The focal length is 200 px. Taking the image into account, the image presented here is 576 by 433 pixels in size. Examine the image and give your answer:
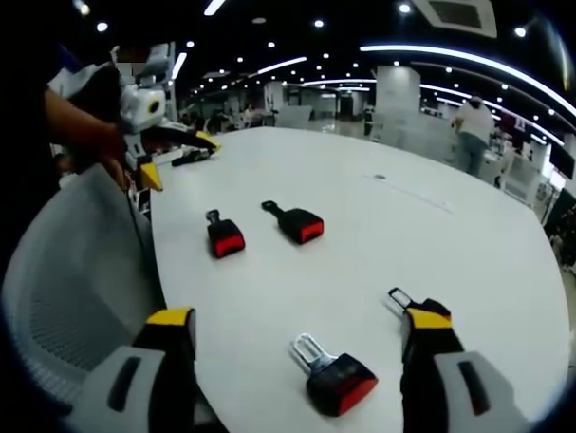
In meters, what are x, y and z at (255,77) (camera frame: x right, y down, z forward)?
(-1.054, -4.503, 5.292)

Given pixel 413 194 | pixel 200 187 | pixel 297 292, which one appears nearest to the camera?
pixel 297 292

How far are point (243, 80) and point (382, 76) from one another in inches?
164.99

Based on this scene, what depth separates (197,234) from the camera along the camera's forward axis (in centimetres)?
33.8

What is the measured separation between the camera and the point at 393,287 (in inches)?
8.73

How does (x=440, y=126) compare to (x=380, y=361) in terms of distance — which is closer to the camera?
(x=380, y=361)

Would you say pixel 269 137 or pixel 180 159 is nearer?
pixel 180 159

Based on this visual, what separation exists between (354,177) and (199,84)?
6.499 m

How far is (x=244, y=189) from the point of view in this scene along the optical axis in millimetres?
502

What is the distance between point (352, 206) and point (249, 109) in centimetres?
611.7

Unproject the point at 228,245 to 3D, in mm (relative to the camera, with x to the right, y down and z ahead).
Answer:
(-87, 42, 281)

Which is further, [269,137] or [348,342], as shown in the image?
[269,137]

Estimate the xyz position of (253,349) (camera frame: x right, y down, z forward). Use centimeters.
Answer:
(-3.5, 13.2, 16.5)

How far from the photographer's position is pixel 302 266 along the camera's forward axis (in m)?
0.267

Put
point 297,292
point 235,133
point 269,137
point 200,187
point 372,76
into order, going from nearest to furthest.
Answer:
point 297,292, point 200,187, point 269,137, point 235,133, point 372,76

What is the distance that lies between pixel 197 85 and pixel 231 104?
1319 mm

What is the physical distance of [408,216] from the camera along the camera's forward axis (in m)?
0.365

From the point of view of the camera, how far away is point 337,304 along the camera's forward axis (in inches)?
8.28

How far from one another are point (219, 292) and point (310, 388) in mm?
159

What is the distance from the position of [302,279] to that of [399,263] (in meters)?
0.147

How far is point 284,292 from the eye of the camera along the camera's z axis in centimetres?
22.9

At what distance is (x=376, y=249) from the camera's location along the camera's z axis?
11.33 inches

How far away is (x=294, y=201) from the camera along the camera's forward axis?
0.430 metres
